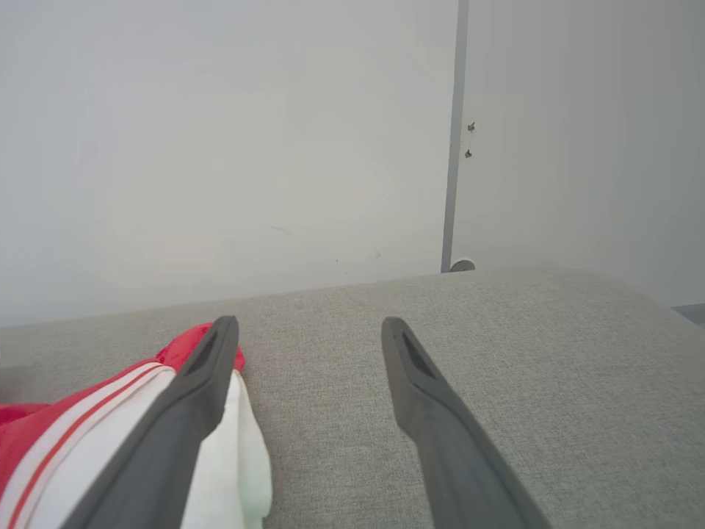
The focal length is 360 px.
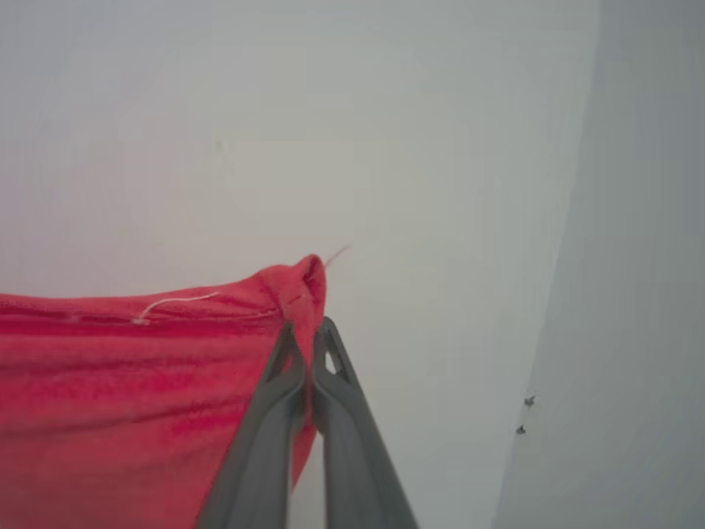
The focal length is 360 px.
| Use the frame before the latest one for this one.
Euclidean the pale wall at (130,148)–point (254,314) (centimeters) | 27.5 |
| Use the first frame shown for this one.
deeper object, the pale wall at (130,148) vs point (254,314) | pale wall at (130,148) |
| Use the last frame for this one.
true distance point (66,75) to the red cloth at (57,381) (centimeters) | 18.2 |
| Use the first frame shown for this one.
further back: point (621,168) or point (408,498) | point (621,168) |
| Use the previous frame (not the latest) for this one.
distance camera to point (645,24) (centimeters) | 47.9 |
